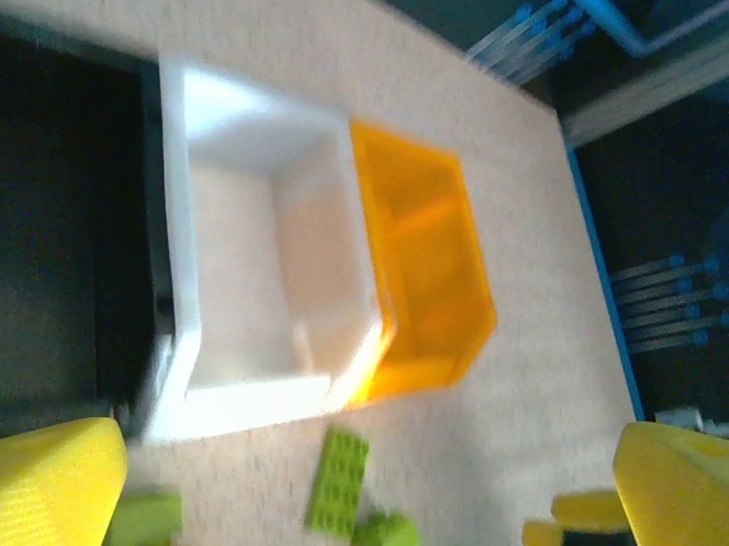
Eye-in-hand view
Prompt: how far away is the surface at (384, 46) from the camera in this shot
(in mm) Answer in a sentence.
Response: The camera is 517 millimetres from the surface at (384, 46).

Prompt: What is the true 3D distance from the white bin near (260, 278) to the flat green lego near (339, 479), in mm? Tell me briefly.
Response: Just about 140 millimetres.

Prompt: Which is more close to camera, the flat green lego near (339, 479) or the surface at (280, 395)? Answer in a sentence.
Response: The closer one is the surface at (280, 395).

